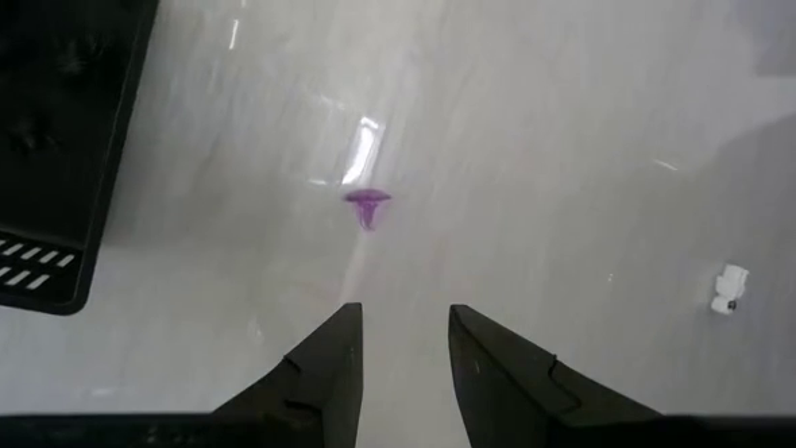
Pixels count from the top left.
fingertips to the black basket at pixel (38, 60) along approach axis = 0.11 m
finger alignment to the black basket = left 0.16 m, up 0.07 m
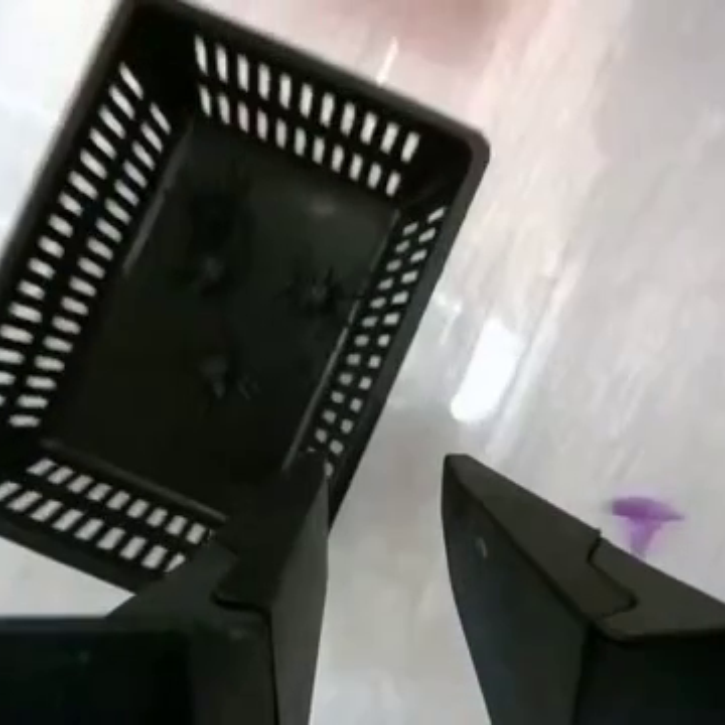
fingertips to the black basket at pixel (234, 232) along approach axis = 0.14 m
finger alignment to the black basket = left 0.04 m, up 0.02 m
